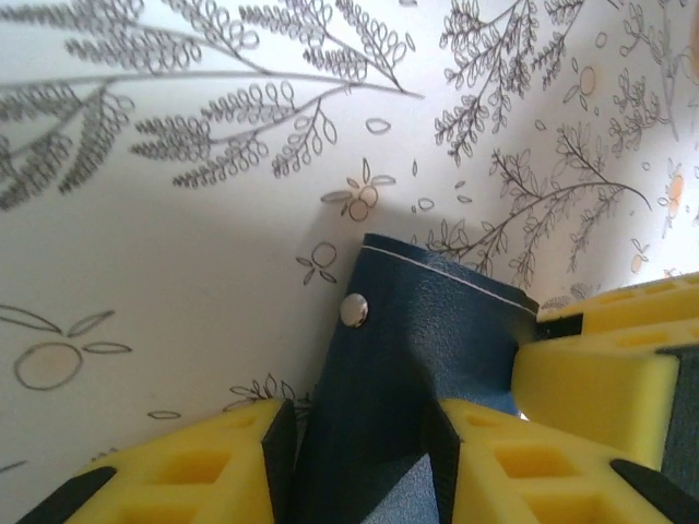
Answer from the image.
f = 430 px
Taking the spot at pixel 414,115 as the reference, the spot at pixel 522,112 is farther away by 2.2 cm.
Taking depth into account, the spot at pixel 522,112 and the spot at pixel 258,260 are 8.7 cm apart.
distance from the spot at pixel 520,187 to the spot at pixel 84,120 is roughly 11.0 cm
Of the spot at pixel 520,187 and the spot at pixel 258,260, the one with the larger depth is the spot at pixel 520,187.
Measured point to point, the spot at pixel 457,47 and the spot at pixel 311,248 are 6.0 cm apart.
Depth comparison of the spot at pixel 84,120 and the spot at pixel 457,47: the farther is the spot at pixel 457,47.
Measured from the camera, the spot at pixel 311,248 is 9.0 cm away.
